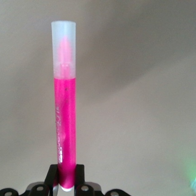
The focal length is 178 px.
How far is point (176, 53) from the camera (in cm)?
23.6
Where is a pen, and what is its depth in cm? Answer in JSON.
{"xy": [65, 110], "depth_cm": 12.4}
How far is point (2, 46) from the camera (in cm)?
21.0
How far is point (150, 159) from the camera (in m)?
0.379
